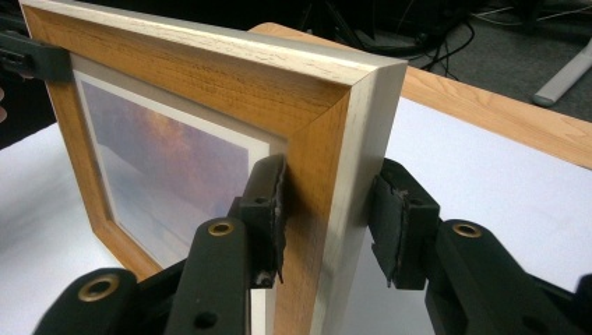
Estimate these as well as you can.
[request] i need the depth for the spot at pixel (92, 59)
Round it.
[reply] approx. 7 inches
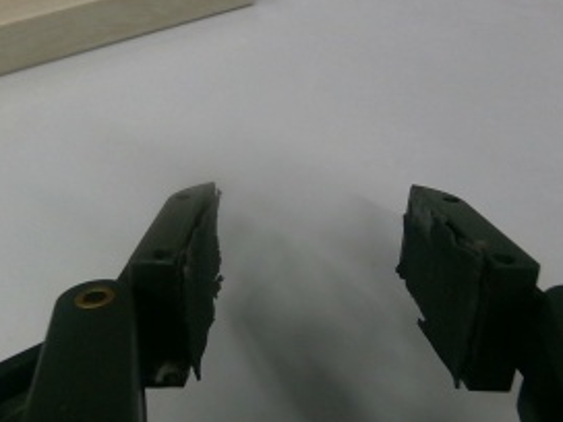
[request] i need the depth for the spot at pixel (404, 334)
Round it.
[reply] approx. 5 inches
